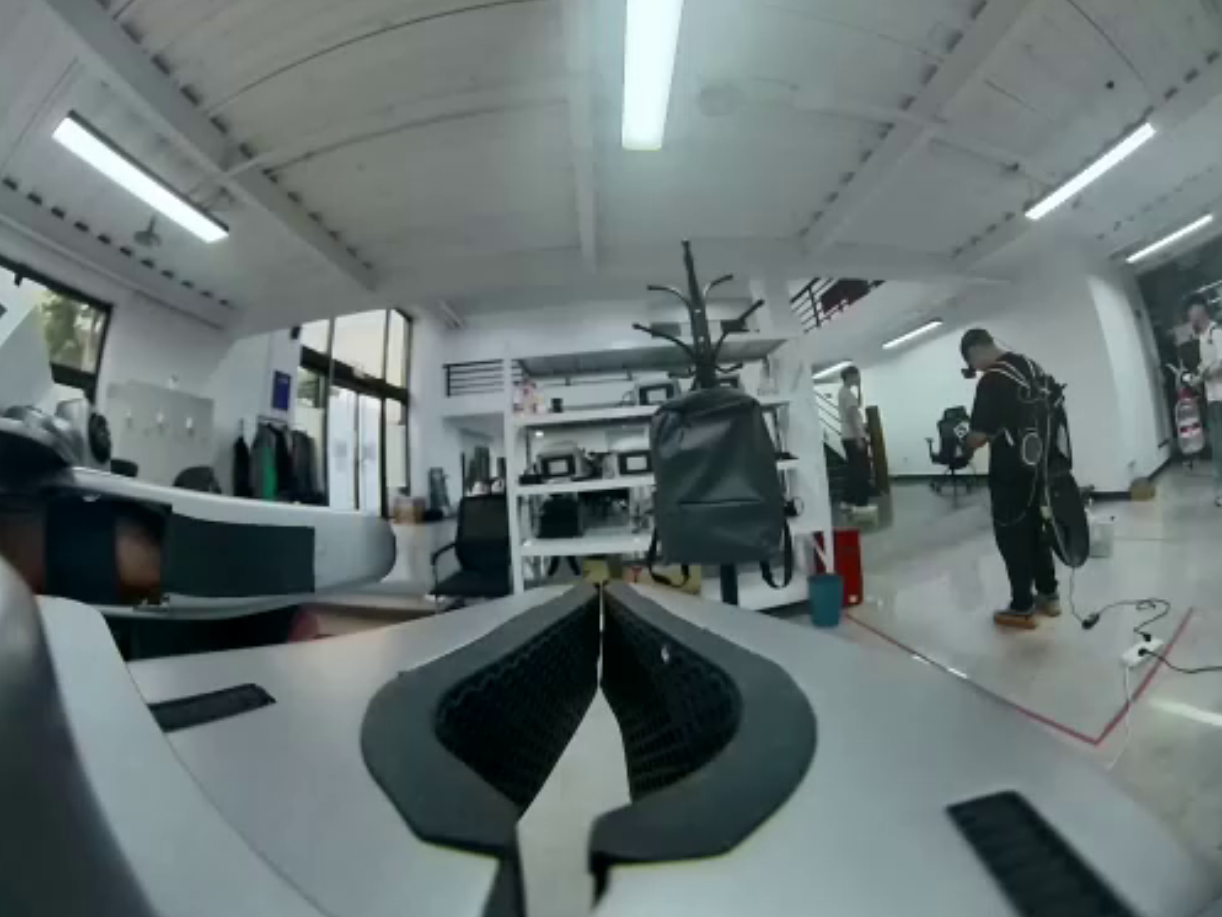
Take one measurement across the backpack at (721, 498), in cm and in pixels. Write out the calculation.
Actual size ~ 41.1 cm
Edges: (721, 387), (721, 564)
Size in pixels = 564 - 387 = 177 px
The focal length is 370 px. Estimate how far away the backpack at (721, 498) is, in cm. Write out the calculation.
Depth = focal length * actual size / size in pixels = 370 * 41.1 / 177 = 85.9 cm
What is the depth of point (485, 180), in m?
1.97
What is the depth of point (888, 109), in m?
1.38
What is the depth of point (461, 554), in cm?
234.6
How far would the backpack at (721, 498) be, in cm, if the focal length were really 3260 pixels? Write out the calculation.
Depth = focal length * actual size / size in pixels = 3260 * 41.1 / 177 = 757.0 cm
